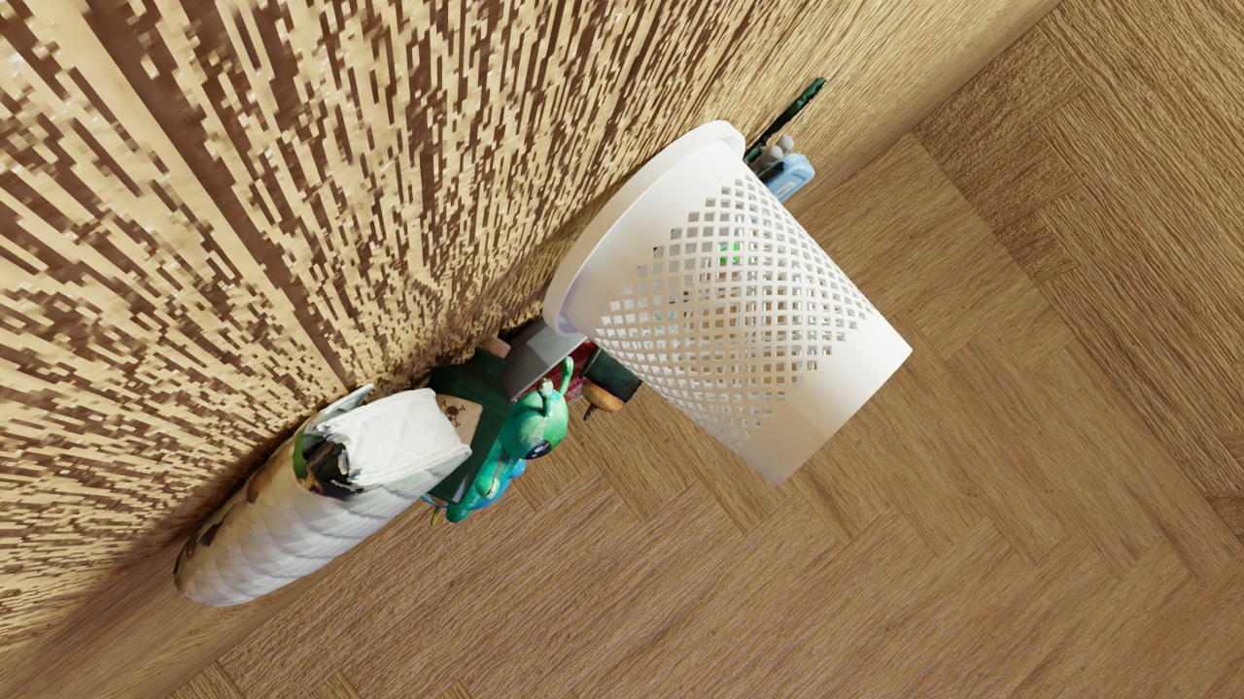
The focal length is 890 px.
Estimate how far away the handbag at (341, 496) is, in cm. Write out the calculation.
Opposite edges: (182, 594), (437, 399)
True size ≈ 22.0 cm
Apparent size = sqrt((437 - 182)^2 + (594 - 399)^2) = 321 px
Distance = focal length * true size / apparent size = 890 * 22.0 / 321 = 61.0 cm
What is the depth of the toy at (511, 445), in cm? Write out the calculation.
Opposite edges: (571, 358), (449, 520)
True size ≈ 19.5 cm
Apparent size = sqrt((571 - 449)^2 + (520 - 358)^2) = 203 px
Distance = focal length * true size / apparent size = 890 * 19.5 / 203 = 85.5 cm
